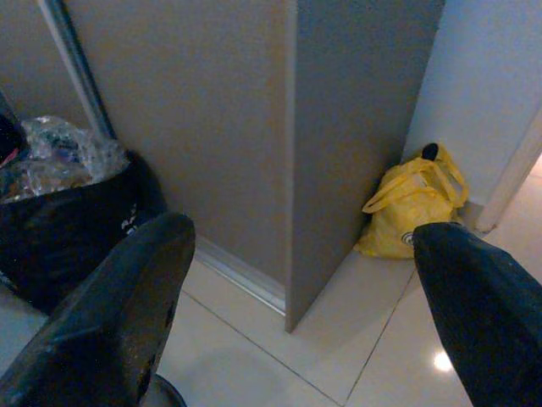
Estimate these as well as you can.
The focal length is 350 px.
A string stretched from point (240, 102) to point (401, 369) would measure 66.4 centimetres.
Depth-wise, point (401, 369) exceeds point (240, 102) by 23.9 centimetres.
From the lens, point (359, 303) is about 87.5 centimetres away.
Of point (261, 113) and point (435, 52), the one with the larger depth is point (435, 52).
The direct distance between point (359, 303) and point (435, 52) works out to 66.2 centimetres.
